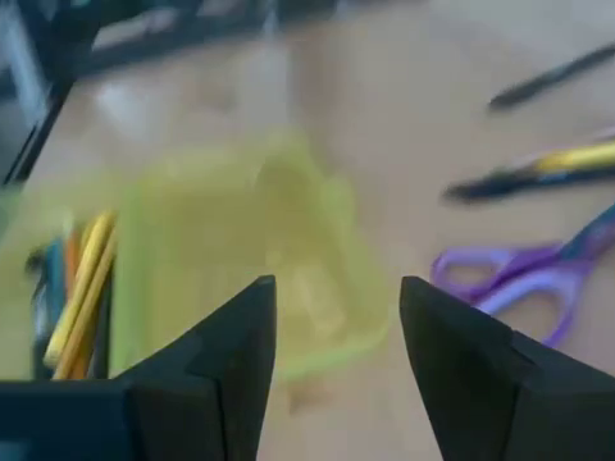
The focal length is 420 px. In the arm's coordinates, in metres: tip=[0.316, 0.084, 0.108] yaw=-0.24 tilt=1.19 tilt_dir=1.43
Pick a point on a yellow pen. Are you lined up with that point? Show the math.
Yellow pen: pixel (614, 151)
Where the gripper would land if it went straight down: (390, 455)
Error right in the image ≈ 0.179 m
Error up in the image ≈ 0.176 m
Image right, in the arm's axes = (cos(yaw), sin(yaw)) = (cos(-0.24), sin(-0.24)) = (0.971, -0.238)
Image up, in the arm's axes = (-sin(yaw), cos(yaw)) = (0.238, 0.971)
Move = error right · image right + error up · image up = 0.179 · (0.971, -0.238) + 0.176 · (0.238, 0.971) = (0.216, 0.128) m
Goal = tip + move = (0.316, 0.084) + (0.216, 0.128) = (0.532, 0.212) m
Distance to move = √(0.216² + 0.128²) = 0.251 m
Lined up (within 0.02 m)? 0.251 ≥ 0.02, so no
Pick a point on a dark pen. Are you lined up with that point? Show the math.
Dark pen: pixel (511, 179)
Where the gripper would land if it went straight down: (390, 455)
Error right in the image ≈ 0.109 m
Error up in the image ≈ 0.168 m
Image right, in the arm's axes = (cos(yaw), sin(yaw)) = (cos(-0.24), sin(-0.24)) = (0.971, -0.238)
Image up, in the arm's axes = (-sin(yaw), cos(yaw)) = (0.238, 0.971)
Move = error right · image right + error up · image up = 0.109 · (0.971, -0.238) + 0.168 · (0.238, 0.971) = (0.146, 0.137) m
Goal = tip + move = (0.316, 0.084) + (0.146, 0.137) = (0.462, 0.221) m
Distance to move = √(0.146² + 0.137²) = 0.200 m
Lined up (within 0.02 m)? 0.200 ≥ 0.02, so no
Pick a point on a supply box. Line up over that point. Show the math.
Supply box: pixel (217, 243)
Where the gripper would land if it went straight down: (390, 455)
Error right in the image ≈ -0.104 m
Error up in the image ≈ 0.148 m
Image right, in the arm's axes = (cos(yaw), sin(yaw)) = (cos(-0.24), sin(-0.24)) = (0.971, -0.238)
Image up, in the arm's axes = (-sin(yaw), cos(yaw)) = (0.238, 0.971)
Move = error right · image right + error up · image up = -0.104 · (0.971, -0.238) + 0.148 · (0.238, 0.971) = (-0.066, 0.168) m
Goal = tip + move = (0.316, 0.084) + (-0.066, 0.168) = (0.250, 0.252) m
Distance to move = √((-0.066)² + 0.168²) = 0.180 m
Lined up to begin with (within 0.02 m)? 0.180 ≥ 0.02, so no
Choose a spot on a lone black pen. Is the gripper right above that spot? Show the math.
Lone black pen: pixel (556, 73)
Where the gripper would land if it went straight down: (390, 455)
Error right in the image ≈ 0.197 m
Error up in the image ≈ 0.306 m
Image right, in the arm's axes = (cos(yaw), sin(yaw)) = (cos(-0.24), sin(-0.24)) = (0.971, -0.238)
Image up, in the arm's axes = (-sin(yaw), cos(yaw)) = (0.238, 0.971)
Move = error right · image right + error up · image up = 0.197 · (0.971, -0.238) + 0.306 · (0.238, 0.971) = (0.264, 0.250) m
Goal = tip + move = (0.316, 0.084) + (0.264, 0.250) = (0.580, 0.334) m
Distance to move = √(0.264² + 0.250²) = 0.364 m
Lined up (within 0.02 m)? 0.364 ≥ 0.02, so no
